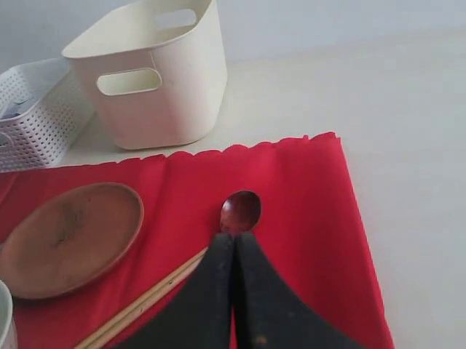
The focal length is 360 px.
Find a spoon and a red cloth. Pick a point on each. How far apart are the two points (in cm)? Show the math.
Spoon: at (240, 214), depth ≈ 35.3 cm
Red cloth: at (309, 232), depth ≈ 32.1 cm
Offset in the image plane ≈ 6.2 cm
Depth offset = 35.3 − 32.1 = 3.2 cm
Distance = √(offset in the image plane² + depth offset²) = √(6.2² + 3.2²) = 7.0 cm
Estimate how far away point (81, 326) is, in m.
0.295
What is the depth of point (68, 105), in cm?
55.1
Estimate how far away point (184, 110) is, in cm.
45.4
